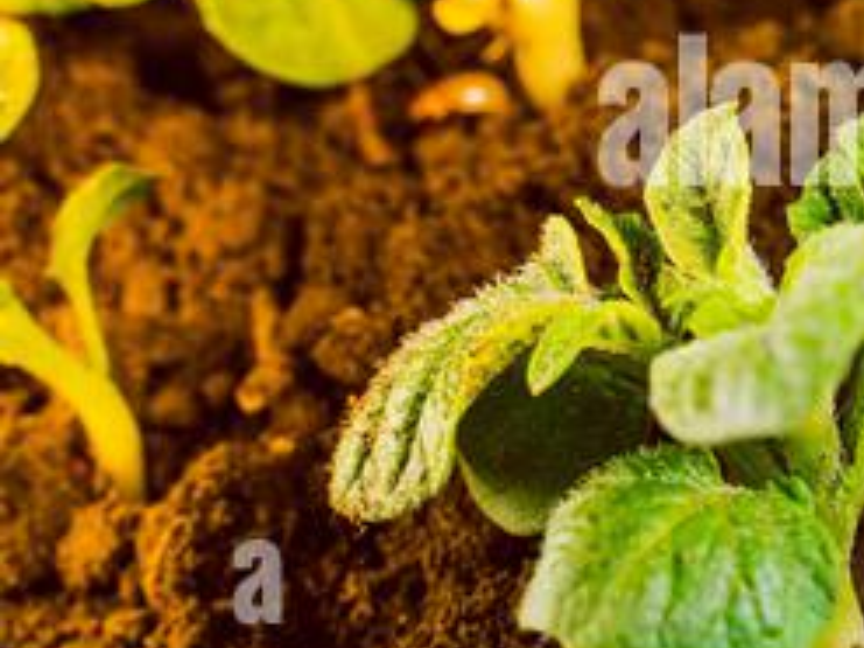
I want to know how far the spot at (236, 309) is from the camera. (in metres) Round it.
The spot at (236, 309) sits about 0.36 metres away.
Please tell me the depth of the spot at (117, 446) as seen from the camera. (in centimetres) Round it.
34 centimetres or so.
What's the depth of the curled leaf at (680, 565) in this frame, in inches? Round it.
Around 10 inches.
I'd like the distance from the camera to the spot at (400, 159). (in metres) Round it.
Depth: 0.38 metres.
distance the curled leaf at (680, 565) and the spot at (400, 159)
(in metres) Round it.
It comes to 0.13 metres.
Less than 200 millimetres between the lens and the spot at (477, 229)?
nope
